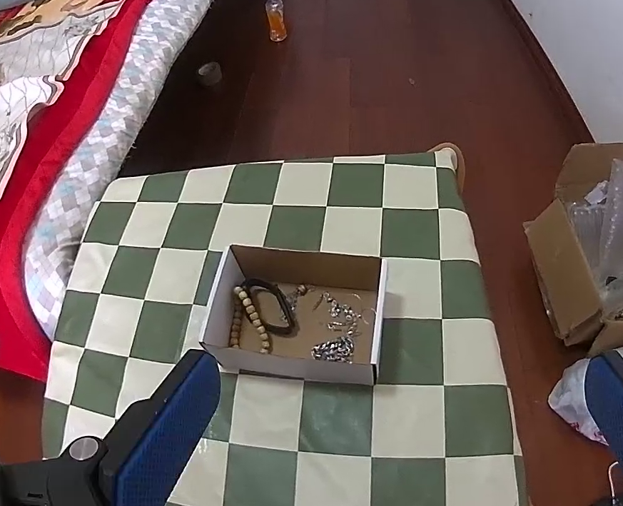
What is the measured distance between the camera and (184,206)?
25.20 inches

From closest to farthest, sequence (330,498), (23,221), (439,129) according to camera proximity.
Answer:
1. (330,498)
2. (23,221)
3. (439,129)

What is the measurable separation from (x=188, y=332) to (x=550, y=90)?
1479mm

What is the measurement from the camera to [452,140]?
4.174 ft

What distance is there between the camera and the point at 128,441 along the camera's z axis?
7.9 centimetres

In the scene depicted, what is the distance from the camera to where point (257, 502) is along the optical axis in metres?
0.408

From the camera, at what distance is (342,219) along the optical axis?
1.932 feet

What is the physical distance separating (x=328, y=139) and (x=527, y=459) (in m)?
1.044

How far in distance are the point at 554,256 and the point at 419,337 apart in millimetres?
547

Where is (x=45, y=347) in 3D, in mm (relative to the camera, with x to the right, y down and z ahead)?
(-465, 162, 645)

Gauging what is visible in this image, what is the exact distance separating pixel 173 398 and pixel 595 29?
1.407 metres

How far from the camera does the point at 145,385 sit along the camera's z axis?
496mm

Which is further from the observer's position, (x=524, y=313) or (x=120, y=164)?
(x=524, y=313)

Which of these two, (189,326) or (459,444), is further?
(189,326)

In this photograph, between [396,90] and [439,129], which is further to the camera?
[396,90]

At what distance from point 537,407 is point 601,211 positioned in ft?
1.614

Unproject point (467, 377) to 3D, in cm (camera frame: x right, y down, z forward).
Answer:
(16.7, 14.0, 45.1)

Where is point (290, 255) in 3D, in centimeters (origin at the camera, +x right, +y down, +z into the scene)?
(-2.3, 0.3, 49.1)

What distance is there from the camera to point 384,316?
1.657 feet

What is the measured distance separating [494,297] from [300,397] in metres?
0.675

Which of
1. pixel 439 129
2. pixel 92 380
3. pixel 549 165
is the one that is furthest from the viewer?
pixel 439 129

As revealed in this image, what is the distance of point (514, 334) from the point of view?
0.916m

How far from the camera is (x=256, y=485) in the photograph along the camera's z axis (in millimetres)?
418
